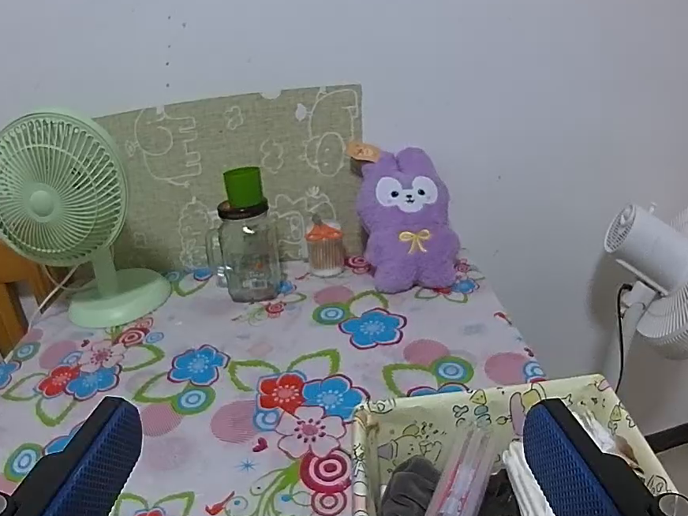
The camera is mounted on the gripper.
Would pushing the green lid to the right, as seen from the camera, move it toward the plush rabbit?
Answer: yes
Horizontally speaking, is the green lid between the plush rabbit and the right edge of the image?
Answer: no
